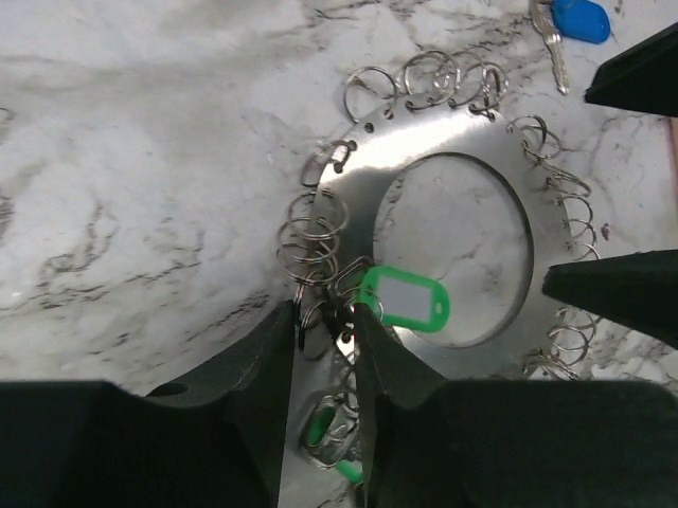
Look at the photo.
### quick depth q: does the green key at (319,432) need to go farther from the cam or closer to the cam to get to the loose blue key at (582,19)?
farther

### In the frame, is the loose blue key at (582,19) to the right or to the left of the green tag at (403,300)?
right

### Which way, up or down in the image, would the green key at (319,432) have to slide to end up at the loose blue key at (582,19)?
up

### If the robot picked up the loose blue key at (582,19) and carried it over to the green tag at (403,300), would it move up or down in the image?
down

